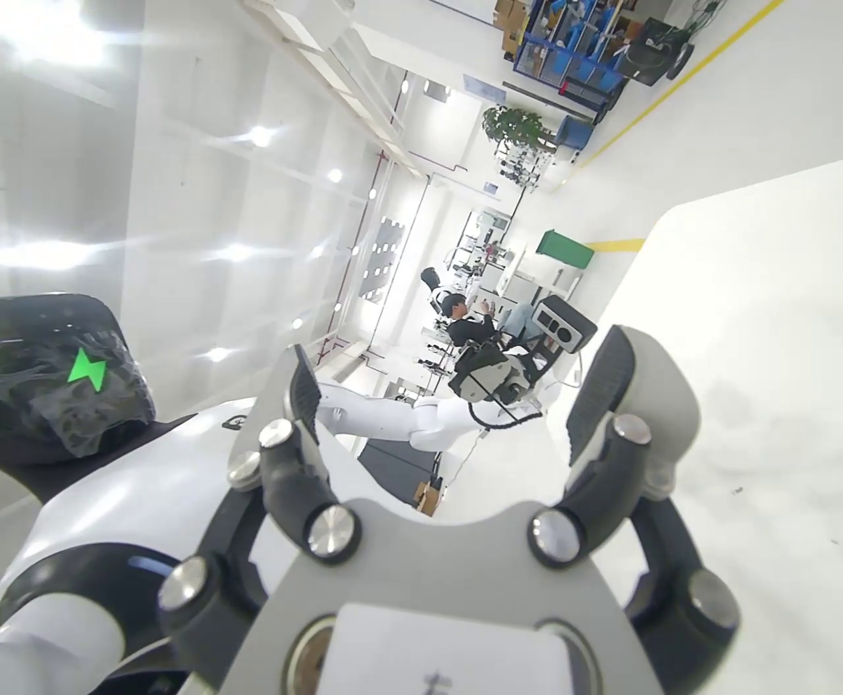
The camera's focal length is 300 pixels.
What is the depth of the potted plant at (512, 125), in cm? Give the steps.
Real span ≈ 123.5 cm
Opposite edges: (482, 121), (551, 132)
Span in pixels = √((551 - 482)² + (132 - 121)²) = 70 px
Depth = focal length · real span / span in pixels = 300 · 123.5 / 70 = 529.3 cm
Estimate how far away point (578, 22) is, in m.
3.469
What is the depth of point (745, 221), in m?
0.452
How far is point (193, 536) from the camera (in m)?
0.290
